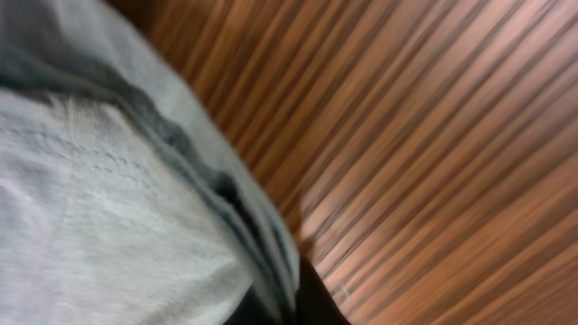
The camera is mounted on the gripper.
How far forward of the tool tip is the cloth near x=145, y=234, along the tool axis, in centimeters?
~0.6 cm.

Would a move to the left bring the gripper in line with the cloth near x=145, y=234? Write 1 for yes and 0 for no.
1

